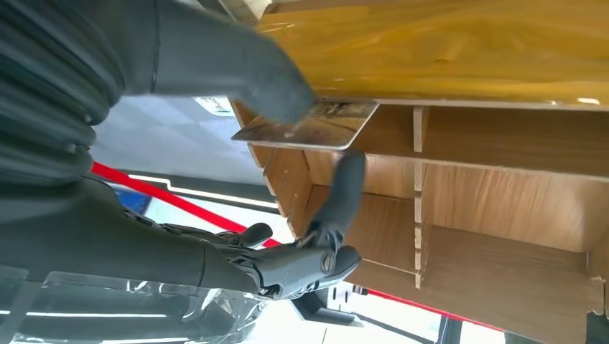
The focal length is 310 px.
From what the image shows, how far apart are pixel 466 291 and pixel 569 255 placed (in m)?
0.072

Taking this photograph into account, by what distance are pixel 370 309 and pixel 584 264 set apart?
3566 mm

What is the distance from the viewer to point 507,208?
214 mm

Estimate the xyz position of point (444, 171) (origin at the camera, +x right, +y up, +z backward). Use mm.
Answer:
(99, 3, -217)

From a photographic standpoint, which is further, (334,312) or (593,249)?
(334,312)

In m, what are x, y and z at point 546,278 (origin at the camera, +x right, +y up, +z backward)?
(0.167, -0.071, -0.211)

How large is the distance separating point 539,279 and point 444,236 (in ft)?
0.221

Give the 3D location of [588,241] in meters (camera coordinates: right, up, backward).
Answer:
(0.185, -0.042, -0.199)

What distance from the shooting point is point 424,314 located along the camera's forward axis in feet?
10.352

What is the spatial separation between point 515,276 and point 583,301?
37mm

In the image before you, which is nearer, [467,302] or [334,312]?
[467,302]

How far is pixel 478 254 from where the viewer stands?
0.239 meters

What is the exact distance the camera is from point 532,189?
0.194m

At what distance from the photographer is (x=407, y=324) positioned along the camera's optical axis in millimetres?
3190

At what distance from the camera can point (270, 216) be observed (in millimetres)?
3445

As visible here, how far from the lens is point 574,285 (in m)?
0.202

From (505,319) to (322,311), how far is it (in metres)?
1.054

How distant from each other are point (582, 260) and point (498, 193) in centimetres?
7.1

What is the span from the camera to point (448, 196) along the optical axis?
23.3cm

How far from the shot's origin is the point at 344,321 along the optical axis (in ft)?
4.198

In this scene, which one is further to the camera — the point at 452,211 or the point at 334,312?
the point at 334,312
